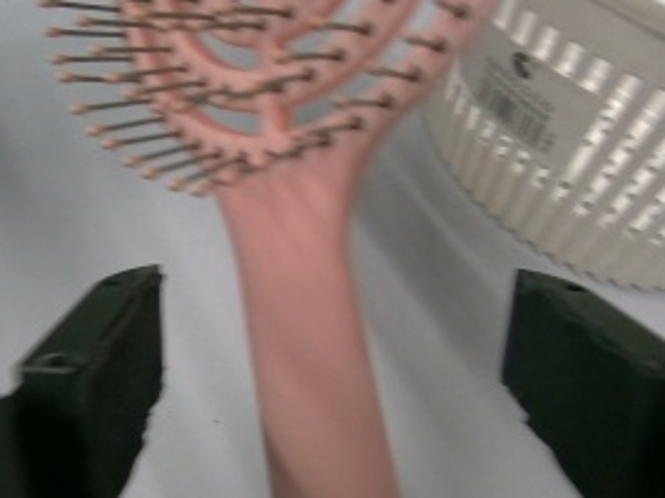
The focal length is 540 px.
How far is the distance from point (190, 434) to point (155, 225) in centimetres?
8.5

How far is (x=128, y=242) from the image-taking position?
0.206 m

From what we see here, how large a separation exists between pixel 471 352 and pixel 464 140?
2.93 inches

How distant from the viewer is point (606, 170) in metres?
0.162

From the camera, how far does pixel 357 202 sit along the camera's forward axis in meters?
0.220

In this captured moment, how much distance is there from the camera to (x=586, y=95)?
14.7cm

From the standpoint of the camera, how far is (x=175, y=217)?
0.213 metres

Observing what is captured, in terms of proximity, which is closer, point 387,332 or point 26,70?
point 387,332

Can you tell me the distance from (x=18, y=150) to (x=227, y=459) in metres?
0.167

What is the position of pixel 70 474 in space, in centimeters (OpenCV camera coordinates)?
(-3.3, 2.8, 6.4)

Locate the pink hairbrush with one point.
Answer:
(315, 324)

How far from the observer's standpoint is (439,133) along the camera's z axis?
0.216 m

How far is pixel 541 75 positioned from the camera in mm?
153

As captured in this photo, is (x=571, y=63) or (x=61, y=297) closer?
(x=571, y=63)

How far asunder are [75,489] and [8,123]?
22.8cm

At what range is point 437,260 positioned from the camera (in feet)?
0.679

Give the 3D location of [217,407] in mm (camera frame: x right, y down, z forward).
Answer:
(-38, 52, 174)

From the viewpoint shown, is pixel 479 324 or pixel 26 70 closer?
pixel 479 324
